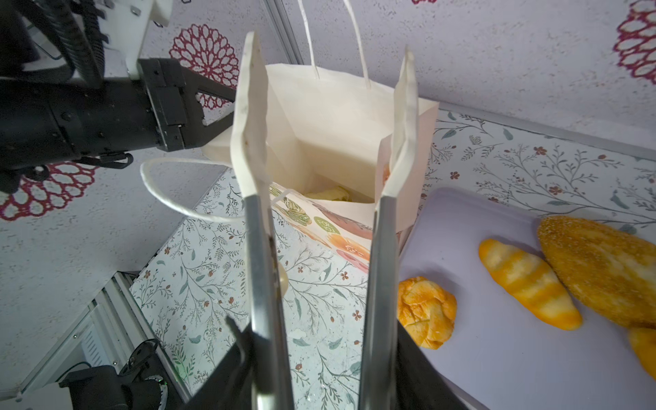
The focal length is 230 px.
- What forward distance along the gripper's axis separates the fingertips from the lilac tray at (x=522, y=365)? Round it. Don't use digits.
- eleven centimetres
- Sideways, where's the lilac tray compared to the fingertips? Round it. Don't use digits.
- twenty-six centimetres to the right
